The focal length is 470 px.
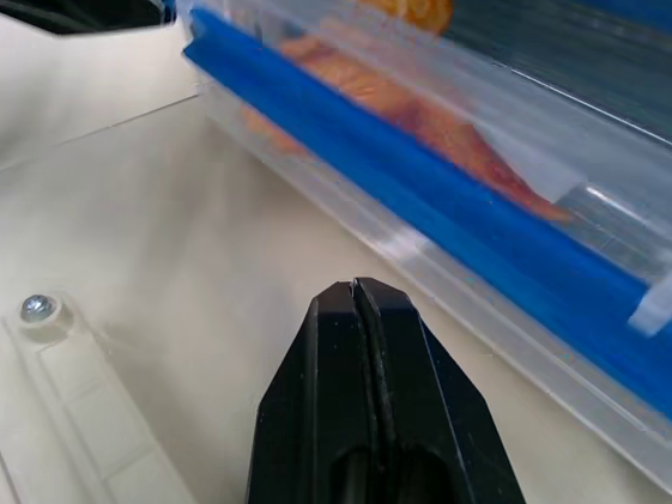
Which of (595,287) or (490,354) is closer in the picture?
(595,287)

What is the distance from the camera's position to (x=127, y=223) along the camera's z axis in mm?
204

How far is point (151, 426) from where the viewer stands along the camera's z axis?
140 millimetres

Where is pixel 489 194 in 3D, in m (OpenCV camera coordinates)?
(0.038, -0.014, 0.118)

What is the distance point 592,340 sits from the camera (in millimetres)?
101

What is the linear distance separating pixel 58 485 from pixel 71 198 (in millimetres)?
132

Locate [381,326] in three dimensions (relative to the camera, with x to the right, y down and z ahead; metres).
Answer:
(0.007, 0.011, 0.071)

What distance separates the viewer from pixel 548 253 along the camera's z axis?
0.109 m

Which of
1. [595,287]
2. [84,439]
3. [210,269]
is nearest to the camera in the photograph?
[595,287]

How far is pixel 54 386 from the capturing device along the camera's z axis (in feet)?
0.486

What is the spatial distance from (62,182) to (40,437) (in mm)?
129

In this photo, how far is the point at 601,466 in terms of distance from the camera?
13.4 cm

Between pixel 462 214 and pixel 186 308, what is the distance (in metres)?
0.106

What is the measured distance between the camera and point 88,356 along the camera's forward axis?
0.156 meters

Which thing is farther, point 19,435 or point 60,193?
point 60,193

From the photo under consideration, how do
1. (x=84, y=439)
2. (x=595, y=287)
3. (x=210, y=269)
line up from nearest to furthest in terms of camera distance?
(x=595, y=287) < (x=84, y=439) < (x=210, y=269)

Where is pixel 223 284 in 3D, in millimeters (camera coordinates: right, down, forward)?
(-43, 12, 181)

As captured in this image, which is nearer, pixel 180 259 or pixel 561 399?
pixel 561 399

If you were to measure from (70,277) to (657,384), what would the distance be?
188mm

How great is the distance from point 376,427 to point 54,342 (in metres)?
0.141

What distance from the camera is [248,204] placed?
8.27 inches

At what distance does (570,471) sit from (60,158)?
0.253m

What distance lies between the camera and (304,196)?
0.210m
